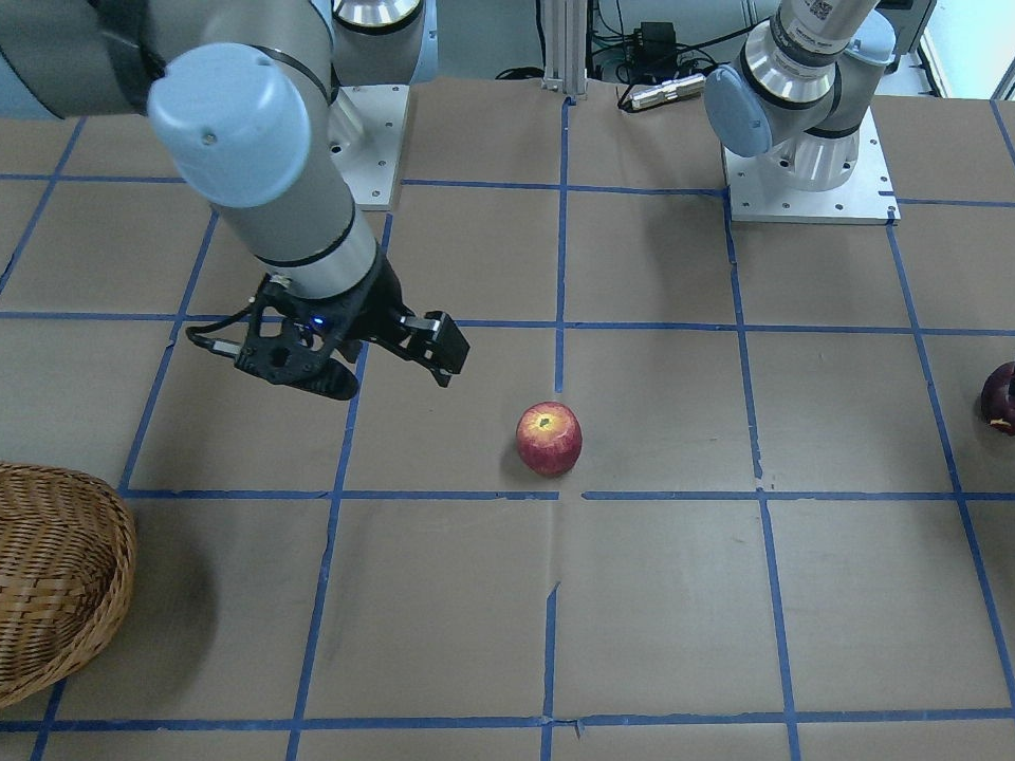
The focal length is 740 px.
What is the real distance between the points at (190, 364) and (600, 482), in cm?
52.9
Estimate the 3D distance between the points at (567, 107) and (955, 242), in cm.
62.5
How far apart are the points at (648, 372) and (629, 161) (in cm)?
37.4
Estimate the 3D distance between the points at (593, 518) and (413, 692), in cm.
25.7
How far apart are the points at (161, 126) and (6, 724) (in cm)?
66.2
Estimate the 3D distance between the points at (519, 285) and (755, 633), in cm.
53.0
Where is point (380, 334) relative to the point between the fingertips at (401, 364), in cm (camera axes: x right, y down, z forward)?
0.9, -2.1, -9.0
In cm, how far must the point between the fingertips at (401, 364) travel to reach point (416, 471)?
21.8
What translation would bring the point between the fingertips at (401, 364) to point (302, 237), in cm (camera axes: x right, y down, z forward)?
0.6, -7.1, -22.7
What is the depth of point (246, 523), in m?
0.819
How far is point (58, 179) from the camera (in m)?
1.051
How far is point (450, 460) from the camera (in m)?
0.870
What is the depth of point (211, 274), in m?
0.986
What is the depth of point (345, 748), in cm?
71.2
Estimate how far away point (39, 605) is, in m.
0.744
